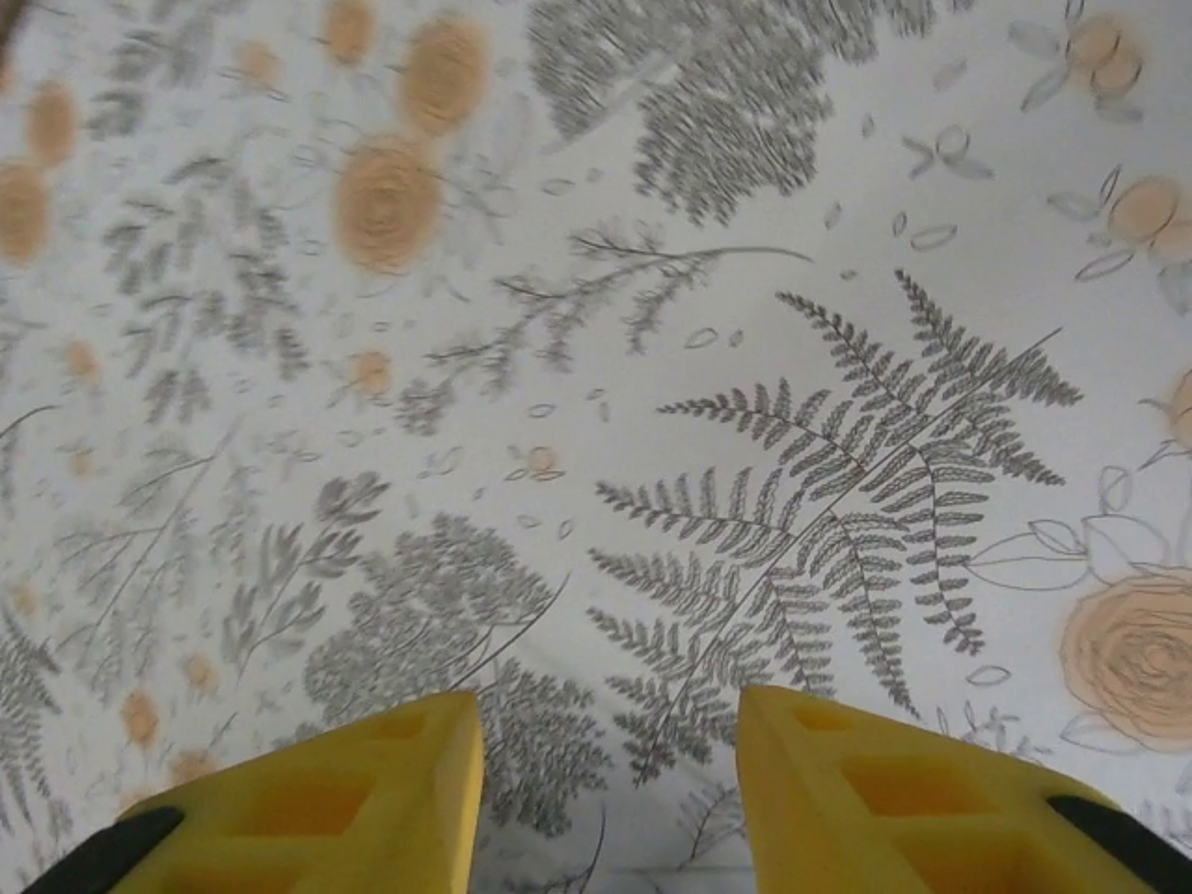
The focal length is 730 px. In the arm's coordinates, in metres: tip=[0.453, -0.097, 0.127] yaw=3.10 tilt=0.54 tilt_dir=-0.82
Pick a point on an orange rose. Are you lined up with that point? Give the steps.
Orange rose: pixel (1131, 656)
Where the gripper would land: (766, 550)
Offset right in the picture ≈ 0.083 m
Offset up in the picture ≈ -0.020 m
Picture right, in the arm's axes = (cos(yaw), sin(yaw)) = (cos(3.10), sin(3.10)) = (-0.999, 0.042)
Picture up, in the arm's axes = (-sin(yaw), cos(yaw)) = (-0.042, -0.999)
Move = offset right * picture right + offset up * picture up = 0.083 * (-0.999, 0.042) + (-0.020) * (-0.042, -0.999) = (-0.082, 0.023) m
Target = tip + move = (0.453, -0.097) + (-0.082, 0.023) = (0.371, -0.074) m
Length of the move = sqrt((-0.082)^2 + 0.023^2) = 0.085 m
Lined up (within 0.02 m)? 0.085 >= 0.02, so no
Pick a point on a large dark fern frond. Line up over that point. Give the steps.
Large dark fern frond: pixel (837, 522)
Where the gripper would land: (766, 550)
Offset right in the picture ≈ 0.019 m
Offset up in the picture ≈ 0.009 m
Picture right, in the arm's axes = (cos(yaw), sin(yaw)) = (cos(3.10), sin(3.10)) = (-0.999, 0.042)
Picture up, in the arm's axes = (-sin(yaw), cos(yaw)) = (-0.042, -0.999)
Move = offset right * picture right + offset up * picture up = 0.019 * (-0.999, 0.042) + 0.009 * (-0.042, -0.999) = (-0.019, -0.008) m
Target = tip + move = (0.453, -0.097) + (-0.019, -0.008) = (0.434, -0.105) m
Length of the move = sqrt((-0.019)^2 + (-0.008)^2) = 0.021 m
Already lined up (within 0.02 m)? 0.021 >= 0.02, so no
